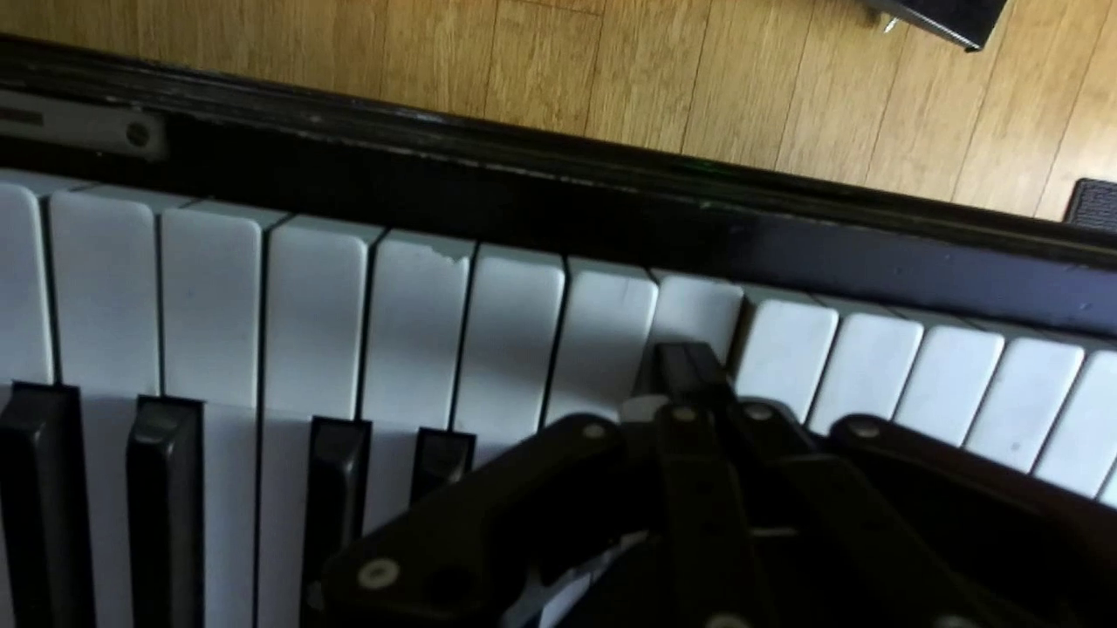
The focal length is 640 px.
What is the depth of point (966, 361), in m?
0.170
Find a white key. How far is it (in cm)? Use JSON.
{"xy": [698, 305], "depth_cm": 16.1}
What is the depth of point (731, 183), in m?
0.188
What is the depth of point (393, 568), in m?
0.086
